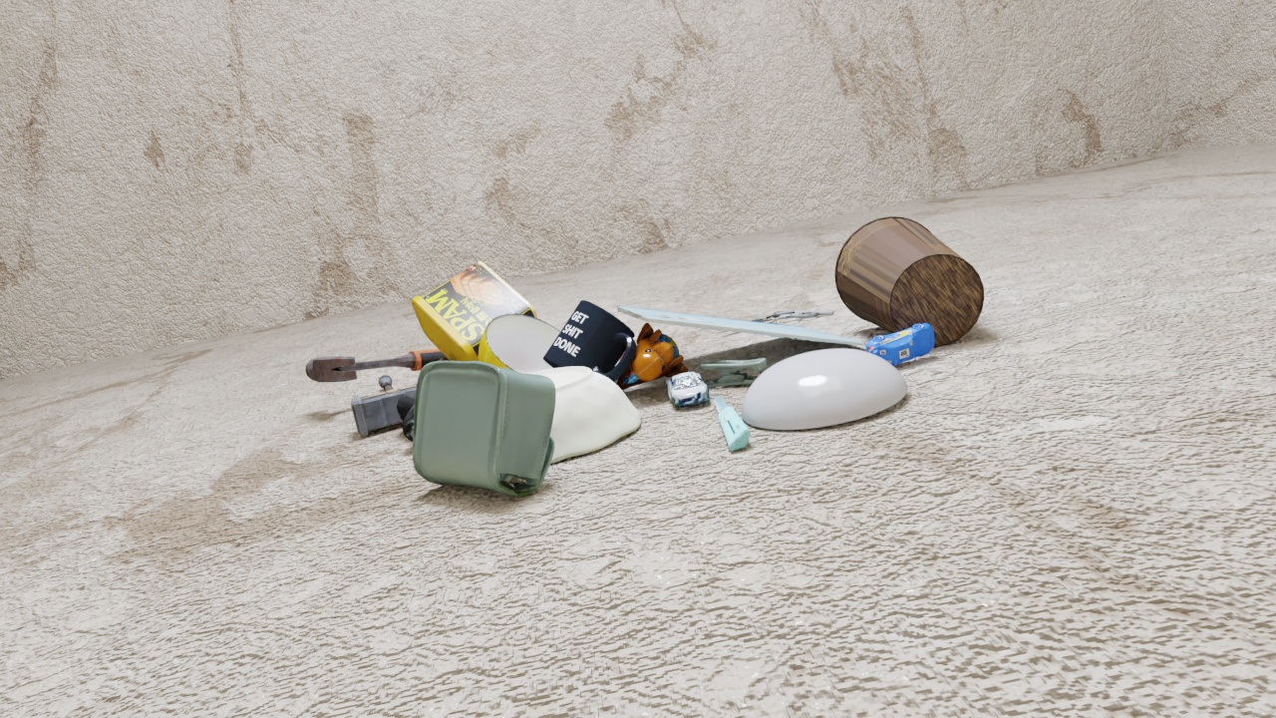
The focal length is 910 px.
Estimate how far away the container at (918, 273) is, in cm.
103.2
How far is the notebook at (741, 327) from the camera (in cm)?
107.4
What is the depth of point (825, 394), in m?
0.80
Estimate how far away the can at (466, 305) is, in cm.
115.5
